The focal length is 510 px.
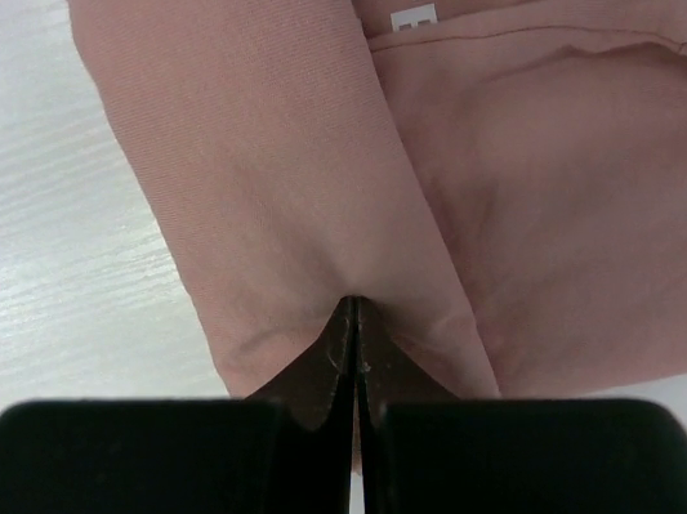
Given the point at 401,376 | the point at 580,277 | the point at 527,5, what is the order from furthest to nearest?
the point at 580,277 → the point at 527,5 → the point at 401,376

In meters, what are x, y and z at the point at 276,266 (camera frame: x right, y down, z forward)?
(-0.019, 0.003, 0.147)

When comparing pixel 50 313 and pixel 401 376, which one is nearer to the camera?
pixel 401 376

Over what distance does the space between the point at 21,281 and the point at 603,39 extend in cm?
19.4

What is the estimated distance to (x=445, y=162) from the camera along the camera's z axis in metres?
0.149

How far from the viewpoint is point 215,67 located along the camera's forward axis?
5.19 inches

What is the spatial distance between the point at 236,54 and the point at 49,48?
0.059m

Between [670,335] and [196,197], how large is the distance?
0.155m

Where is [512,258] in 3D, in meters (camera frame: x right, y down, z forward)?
(0.053, 0.000, 0.157)

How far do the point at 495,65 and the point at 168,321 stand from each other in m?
0.130

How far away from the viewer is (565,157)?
0.147m

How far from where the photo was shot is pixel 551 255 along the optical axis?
0.511ft

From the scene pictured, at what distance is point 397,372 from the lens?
9.3cm

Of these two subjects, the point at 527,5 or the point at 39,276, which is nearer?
the point at 527,5

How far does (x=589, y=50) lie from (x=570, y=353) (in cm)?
9.4

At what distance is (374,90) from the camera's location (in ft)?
0.429

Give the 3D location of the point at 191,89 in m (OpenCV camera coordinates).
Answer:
(-0.041, -0.045, 0.135)

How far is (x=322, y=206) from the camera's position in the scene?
137 mm

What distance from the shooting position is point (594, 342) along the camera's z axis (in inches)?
6.35

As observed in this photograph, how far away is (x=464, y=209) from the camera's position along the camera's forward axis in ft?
0.502

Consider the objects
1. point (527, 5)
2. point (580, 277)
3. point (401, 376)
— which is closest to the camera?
point (401, 376)

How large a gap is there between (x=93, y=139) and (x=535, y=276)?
5.60 inches
